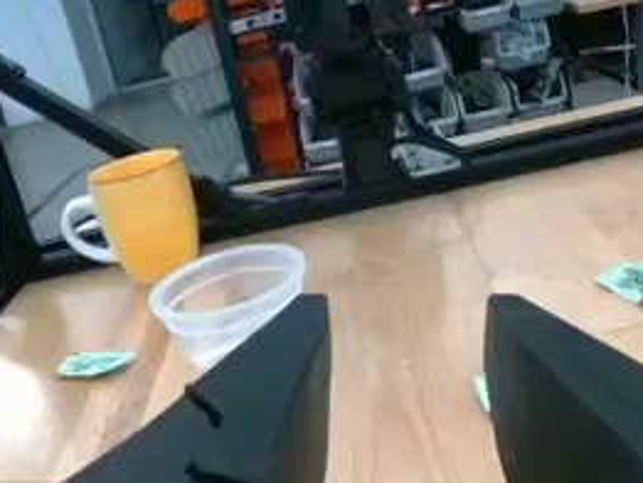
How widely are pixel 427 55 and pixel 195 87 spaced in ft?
2.657

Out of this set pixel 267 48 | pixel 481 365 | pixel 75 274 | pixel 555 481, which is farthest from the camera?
pixel 267 48

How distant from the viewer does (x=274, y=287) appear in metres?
0.555

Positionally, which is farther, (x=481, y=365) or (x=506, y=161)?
(x=506, y=161)

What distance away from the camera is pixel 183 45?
2603 millimetres

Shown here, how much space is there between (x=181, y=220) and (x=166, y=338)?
0.129m

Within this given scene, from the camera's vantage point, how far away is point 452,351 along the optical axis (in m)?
0.486

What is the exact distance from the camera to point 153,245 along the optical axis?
0.683 m

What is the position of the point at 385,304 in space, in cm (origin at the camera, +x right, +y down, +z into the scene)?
(4.5, 4.4, 56.4)

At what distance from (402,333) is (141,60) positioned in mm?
5041

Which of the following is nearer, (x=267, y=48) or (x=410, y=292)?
(x=410, y=292)

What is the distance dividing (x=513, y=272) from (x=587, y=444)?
0.506 metres

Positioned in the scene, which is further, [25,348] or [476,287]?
[25,348]

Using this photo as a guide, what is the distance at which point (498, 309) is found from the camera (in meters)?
0.100

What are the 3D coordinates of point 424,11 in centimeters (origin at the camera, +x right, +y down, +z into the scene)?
(28.6, -63.6, 215.4)

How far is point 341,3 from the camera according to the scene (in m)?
0.529

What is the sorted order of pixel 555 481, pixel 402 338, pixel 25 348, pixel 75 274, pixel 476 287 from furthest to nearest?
1. pixel 75 274
2. pixel 25 348
3. pixel 476 287
4. pixel 402 338
5. pixel 555 481

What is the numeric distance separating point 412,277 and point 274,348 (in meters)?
0.516

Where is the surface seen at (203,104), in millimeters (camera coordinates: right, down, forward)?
(-396, -461, 2654)

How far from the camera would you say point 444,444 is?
0.405 m

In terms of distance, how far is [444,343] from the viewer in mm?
495

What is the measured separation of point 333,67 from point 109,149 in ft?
0.727

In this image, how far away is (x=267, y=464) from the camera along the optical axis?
0.205 ft
